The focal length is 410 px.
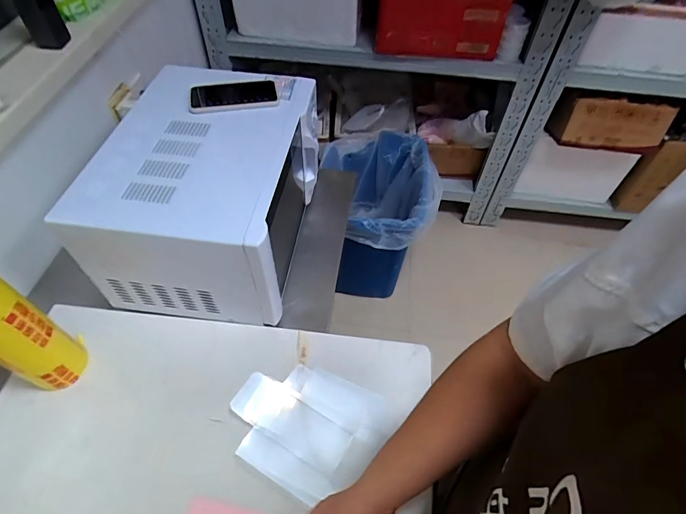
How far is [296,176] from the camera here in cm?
91.7

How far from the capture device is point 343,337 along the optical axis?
2.450 ft

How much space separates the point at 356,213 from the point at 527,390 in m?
1.562

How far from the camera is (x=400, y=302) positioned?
2.028 m

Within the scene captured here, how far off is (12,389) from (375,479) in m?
0.635

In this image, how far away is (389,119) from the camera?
1.692m

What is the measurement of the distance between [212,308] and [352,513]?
417 millimetres

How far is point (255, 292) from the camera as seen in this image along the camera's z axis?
675 mm

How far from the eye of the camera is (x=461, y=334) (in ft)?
7.066

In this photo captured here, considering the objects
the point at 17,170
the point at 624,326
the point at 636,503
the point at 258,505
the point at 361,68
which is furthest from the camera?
the point at 361,68

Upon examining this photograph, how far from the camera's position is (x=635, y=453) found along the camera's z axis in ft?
0.753

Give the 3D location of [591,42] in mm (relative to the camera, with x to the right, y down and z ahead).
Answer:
(777, -670, 1272)

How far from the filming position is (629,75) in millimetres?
1354

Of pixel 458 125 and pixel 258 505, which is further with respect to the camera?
pixel 458 125

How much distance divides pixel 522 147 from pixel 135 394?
1562mm

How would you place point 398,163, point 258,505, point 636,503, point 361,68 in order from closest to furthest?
1. point 636,503
2. point 258,505
3. point 361,68
4. point 398,163

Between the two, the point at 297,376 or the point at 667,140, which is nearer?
the point at 297,376

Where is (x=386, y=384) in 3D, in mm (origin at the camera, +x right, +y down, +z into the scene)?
(75, 218, 696)

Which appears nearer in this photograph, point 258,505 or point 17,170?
point 258,505

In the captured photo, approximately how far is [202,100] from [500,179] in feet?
4.568

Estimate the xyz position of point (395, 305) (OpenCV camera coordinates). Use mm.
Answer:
(260, 242, 2022)

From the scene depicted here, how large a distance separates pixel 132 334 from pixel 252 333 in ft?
0.680

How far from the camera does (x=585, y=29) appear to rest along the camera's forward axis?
1.260m
